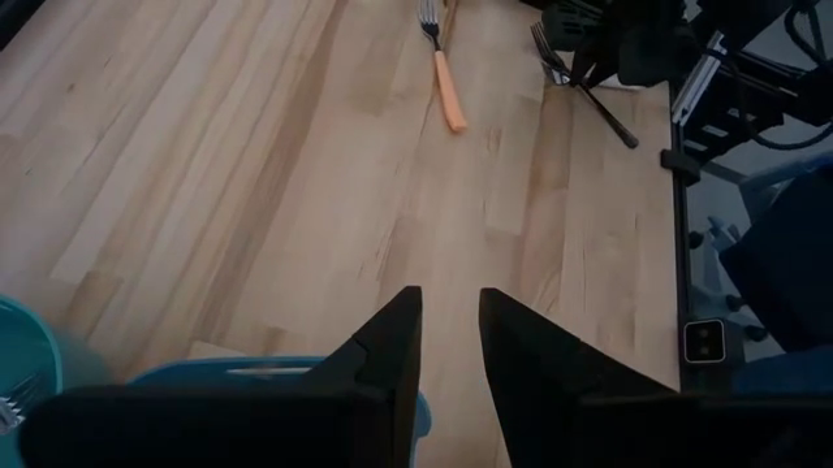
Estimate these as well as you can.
<question>To point directly at the orange handle, which way does the arm need to shift in the wrist camera view, upward or downward? Use a full sentence.</question>
<answer>For the fingers to point right at the orange handle, the wrist-cam view says move up.</answer>
<question>Robot, how far forward along the gripper's pointing direction is the orange handle from your fingertips? Measure in metres. Roughly is fine. Use a full sentence.</question>
<answer>Moving straight along its axis, the tool tip reaches the level of the orange handle after 0.40 meters.</answer>
